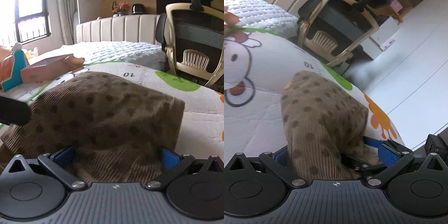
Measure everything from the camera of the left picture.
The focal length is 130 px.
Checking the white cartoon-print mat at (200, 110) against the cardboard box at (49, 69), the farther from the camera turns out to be the cardboard box.
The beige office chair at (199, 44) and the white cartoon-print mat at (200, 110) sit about 76.5 cm from each other.
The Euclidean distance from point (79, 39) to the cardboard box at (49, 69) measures 166.7 cm.
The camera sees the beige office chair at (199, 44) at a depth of 64.7 cm.
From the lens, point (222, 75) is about 61.1 cm away.
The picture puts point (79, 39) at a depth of 175.0 cm.
